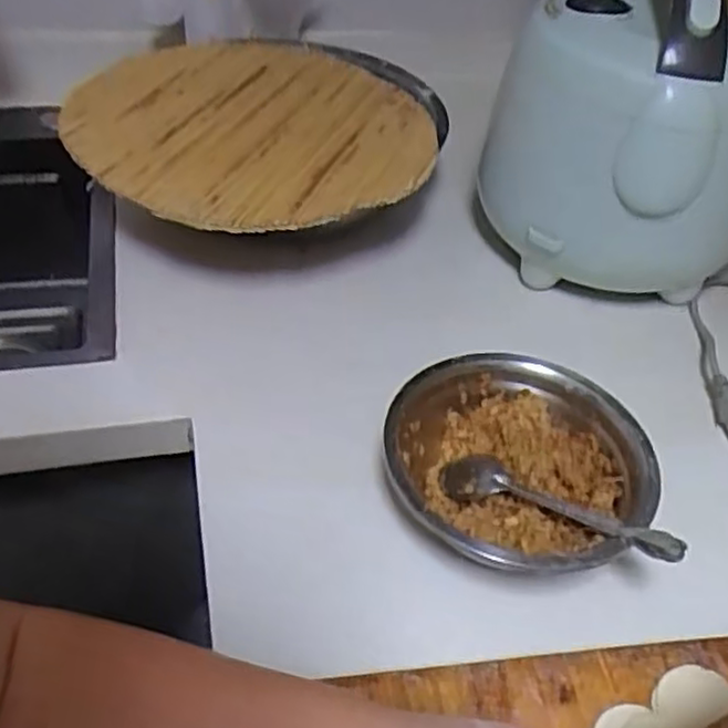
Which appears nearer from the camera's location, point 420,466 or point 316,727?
point 316,727

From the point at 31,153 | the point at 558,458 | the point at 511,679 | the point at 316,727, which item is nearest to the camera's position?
the point at 316,727

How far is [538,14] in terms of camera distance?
0.657m

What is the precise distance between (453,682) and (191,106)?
0.541m

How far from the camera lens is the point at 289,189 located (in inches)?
25.05

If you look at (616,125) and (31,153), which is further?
(31,153)

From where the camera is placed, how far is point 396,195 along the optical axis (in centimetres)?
62.8

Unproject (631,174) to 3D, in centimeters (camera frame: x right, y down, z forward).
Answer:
(21.3, -15.1, 61.1)

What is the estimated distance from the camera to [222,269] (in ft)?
2.381

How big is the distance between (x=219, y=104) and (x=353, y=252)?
0.187 m

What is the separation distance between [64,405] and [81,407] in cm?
1.2

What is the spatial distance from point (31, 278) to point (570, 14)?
64.7 cm

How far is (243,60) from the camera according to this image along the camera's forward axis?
800 mm

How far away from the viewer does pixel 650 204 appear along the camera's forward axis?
23.99 inches

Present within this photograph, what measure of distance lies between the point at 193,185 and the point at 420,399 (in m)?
0.261

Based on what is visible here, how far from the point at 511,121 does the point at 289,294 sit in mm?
271

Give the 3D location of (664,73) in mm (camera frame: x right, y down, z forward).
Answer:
(223, -215, 569)

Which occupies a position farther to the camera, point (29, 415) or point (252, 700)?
point (29, 415)

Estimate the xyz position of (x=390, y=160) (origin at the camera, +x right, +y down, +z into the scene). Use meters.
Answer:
(0.023, -0.180, 0.678)

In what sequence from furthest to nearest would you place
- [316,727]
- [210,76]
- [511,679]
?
[210,76] → [511,679] → [316,727]

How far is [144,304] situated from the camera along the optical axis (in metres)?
0.661

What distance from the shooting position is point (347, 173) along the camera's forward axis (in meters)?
0.659

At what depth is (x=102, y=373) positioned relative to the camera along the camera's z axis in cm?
59.2
